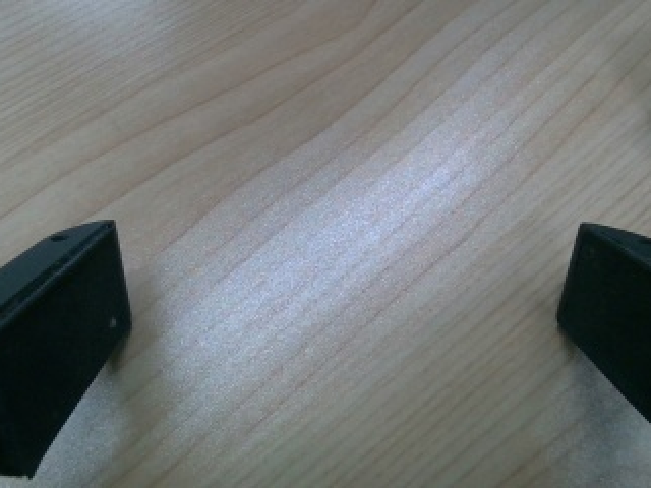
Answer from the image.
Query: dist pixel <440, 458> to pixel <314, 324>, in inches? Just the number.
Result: 1.5
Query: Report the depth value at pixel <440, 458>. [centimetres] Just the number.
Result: 8.9
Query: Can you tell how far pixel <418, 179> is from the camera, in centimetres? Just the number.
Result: 11.3
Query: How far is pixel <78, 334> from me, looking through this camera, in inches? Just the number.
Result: 2.8
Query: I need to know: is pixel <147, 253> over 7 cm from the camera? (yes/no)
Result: yes
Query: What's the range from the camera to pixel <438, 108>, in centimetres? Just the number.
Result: 12.1
